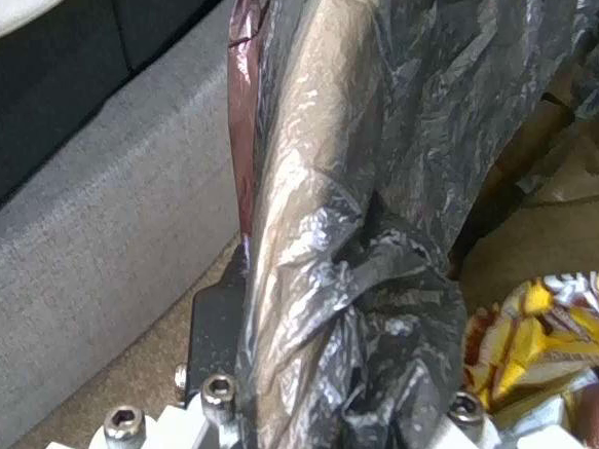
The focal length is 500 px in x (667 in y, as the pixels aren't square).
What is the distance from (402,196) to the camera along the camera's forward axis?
111 millimetres

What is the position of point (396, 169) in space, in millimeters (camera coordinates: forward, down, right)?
(109, -9, 20)

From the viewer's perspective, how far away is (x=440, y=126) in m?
0.115

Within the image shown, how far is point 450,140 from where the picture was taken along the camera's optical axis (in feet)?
0.383

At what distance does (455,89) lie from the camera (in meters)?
0.115

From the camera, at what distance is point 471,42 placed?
4.55 inches

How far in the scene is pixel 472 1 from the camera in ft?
0.370

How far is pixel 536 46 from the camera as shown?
5.07 inches

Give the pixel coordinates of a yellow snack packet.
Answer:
(585, 322)

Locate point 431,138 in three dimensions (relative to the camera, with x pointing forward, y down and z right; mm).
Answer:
(113, -14, 28)

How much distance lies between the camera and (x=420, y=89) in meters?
0.110
